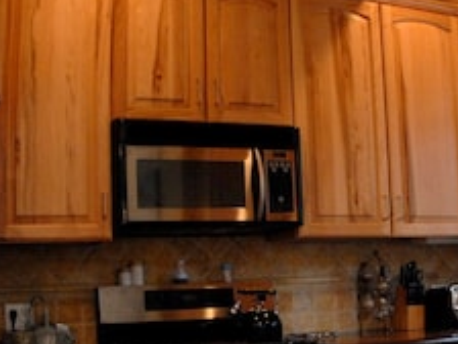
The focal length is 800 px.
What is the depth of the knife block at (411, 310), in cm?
367.8
